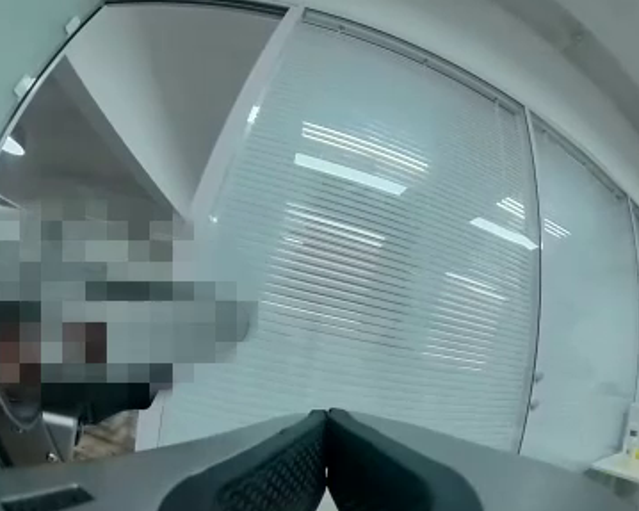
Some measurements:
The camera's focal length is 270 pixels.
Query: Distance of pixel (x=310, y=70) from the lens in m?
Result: 0.825 metres.
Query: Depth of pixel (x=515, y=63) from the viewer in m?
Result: 1.107 metres.
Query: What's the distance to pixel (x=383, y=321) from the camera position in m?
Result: 0.668 metres.
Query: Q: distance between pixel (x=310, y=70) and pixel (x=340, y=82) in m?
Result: 0.110 metres.
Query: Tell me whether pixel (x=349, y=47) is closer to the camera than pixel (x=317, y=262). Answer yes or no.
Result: No.
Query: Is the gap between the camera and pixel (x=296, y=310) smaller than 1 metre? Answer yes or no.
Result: Yes.
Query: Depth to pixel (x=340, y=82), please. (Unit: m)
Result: 0.837 metres.
